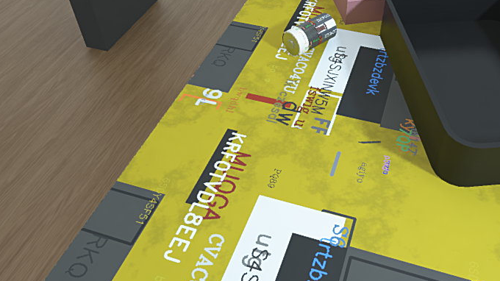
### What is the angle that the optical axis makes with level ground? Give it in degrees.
About 48 degrees.

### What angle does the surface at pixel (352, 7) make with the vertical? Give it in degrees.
About 0 degrees.

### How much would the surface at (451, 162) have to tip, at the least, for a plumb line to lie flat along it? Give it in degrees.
About 0 degrees.

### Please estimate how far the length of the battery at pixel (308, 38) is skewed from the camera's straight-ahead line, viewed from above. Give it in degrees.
About 57 degrees.

